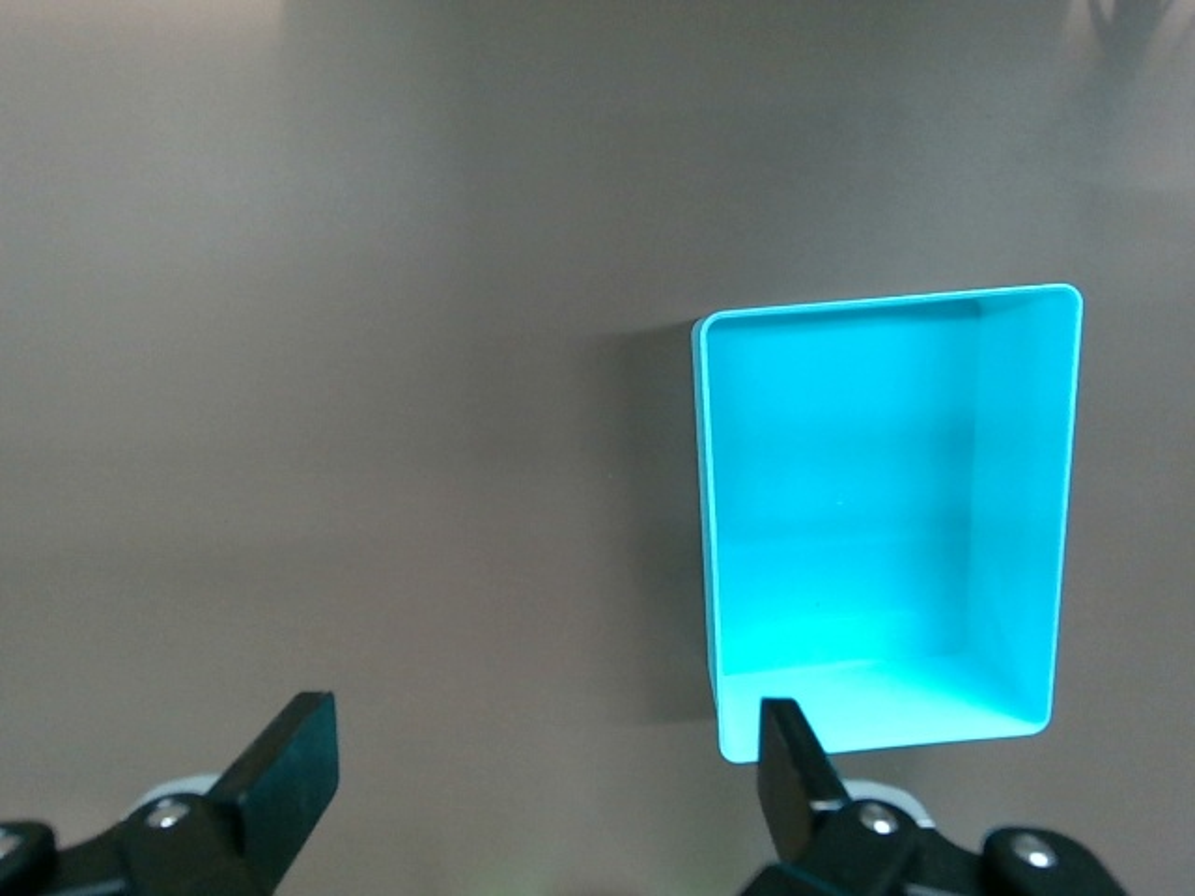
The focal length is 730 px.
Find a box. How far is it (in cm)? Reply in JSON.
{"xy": [885, 437], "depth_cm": 53.2}
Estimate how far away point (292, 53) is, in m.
0.455
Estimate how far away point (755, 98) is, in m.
0.466
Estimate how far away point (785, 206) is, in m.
0.482
